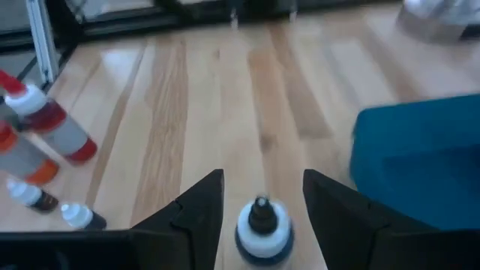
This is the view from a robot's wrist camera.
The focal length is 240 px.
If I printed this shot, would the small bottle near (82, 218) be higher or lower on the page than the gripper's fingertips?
lower
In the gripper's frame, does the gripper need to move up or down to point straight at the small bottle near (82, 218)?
down
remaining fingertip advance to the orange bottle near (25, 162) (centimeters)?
12.4 centimeters
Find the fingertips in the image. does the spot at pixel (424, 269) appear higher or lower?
lower
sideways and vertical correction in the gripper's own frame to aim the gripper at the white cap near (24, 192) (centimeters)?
left 21.0 centimeters, down 7.0 centimeters
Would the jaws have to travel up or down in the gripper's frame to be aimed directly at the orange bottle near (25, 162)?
down
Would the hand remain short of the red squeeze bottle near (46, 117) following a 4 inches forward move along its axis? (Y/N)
Y
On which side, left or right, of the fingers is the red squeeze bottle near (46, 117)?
left
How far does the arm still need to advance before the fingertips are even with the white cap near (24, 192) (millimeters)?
93 millimeters
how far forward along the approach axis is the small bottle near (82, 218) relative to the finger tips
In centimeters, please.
7.1 centimeters
